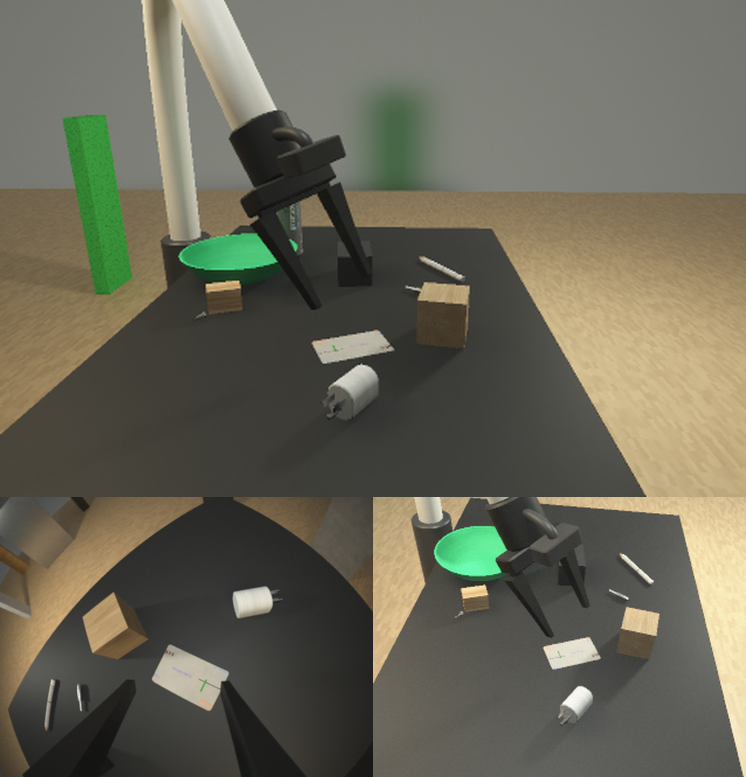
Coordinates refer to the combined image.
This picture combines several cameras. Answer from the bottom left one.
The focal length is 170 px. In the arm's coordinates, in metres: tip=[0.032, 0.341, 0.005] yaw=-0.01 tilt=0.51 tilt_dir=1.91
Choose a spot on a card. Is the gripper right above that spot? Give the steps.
Card: pixel (190, 677)
Where the gripper would land: (190, 685)
Offset right in the picture ≈ -0.001 m
Offset up in the picture ≈ 0.010 m
Picture right, in the arm's axes = (cos(yaw), sin(yaw)) = (cos(-0.01), sin(-0.01)) = (1.000, -0.010)
Picture up, in the arm's axes = (-sin(yaw), cos(yaw)) = (0.010, 1.000)
Move = offset right × picture right + offset up × picture up = -0.001 × (1.000, -0.010) + 0.010 × (0.010, 1.000) = (-0.001, 0.010) m
Target = tip + move = (0.032, 0.341) + (-0.001, 0.010) = (0.031, 0.351) m
Length of the move = √((-0.001)² + 0.010²) = 0.010 m
Lined up (within 0.02 m)? 0.010 < 0.02, so yes
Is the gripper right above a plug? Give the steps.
Plug: pixel (254, 601)
Where the gripper would land: (190, 685)
Offset right in the picture ≈ 0.078 m
Offset up in the picture ≈ 0.091 m
Picture right, in the arm's axes = (cos(yaw), sin(yaw)) = (cos(-0.01), sin(-0.01)) = (1.000, -0.010)
Picture up, in the arm's axes = (-sin(yaw), cos(yaw)) = (0.010, 1.000)
Move = offset right × picture right + offset up × picture up = 0.078 × (1.000, -0.010) + 0.091 × (0.010, 1.000) = (0.079, 0.090) m
Target = tip + move = (0.032, 0.341) + (0.079, 0.090) = (0.111, 0.431) m
Length of the move = √(0.079² + 0.090²) = 0.120 m
Lined up (within 0.02 m)? 0.120 ≥ 0.02, so no
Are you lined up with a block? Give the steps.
Block: pixel (114, 627)
Where the gripper would land: (190, 685)
Offset right in the picture ≈ -0.081 m
Offset up in the picture ≈ 0.062 m
Picture right, in the arm's axes = (cos(yaw), sin(yaw)) = (cos(-0.01), sin(-0.01)) = (1.000, -0.010)
Picture up, in the arm's axes = (-sin(yaw), cos(yaw)) = (0.010, 1.000)
Move = offset right × picture right + offset up × picture up = -0.081 × (1.000, -0.010) + 0.062 × (0.010, 1.000) = (-0.080, 0.063) m
Target = tip + move = (0.032, 0.341) + (-0.080, 0.063) = (-0.048, 0.404) m
Length of the move = √((-0.080)² + 0.063²) = 0.102 m
Lined up (within 0.02 m)? 0.102 ≥ 0.02, so no
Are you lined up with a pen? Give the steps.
Pen: pixel (50, 703)
Where the gripper would land: (190, 685)
Offset right in the picture ≈ -0.273 m
Offset up in the picture ≈ -0.061 m
Picture right, in the arm's axes = (cos(yaw), sin(yaw)) = (cos(-0.01), sin(-0.01)) = (1.000, -0.010)
Picture up, in the arm's axes = (-sin(yaw), cos(yaw)) = (0.010, 1.000)
Move = offset right × picture right + offset up × picture up = -0.273 × (1.000, -0.010) + (-0.061) × (0.010, 1.000) = (-0.274, -0.058) m
Target = tip + move = (0.032, 0.341) + (-0.274, -0.058) = (-0.242, 0.283) m
Length of the move = √((-0.274)² + (-0.058)²) = 0.280 m
Lined up (within 0.02 m)? 0.280 ≥ 0.02, so no
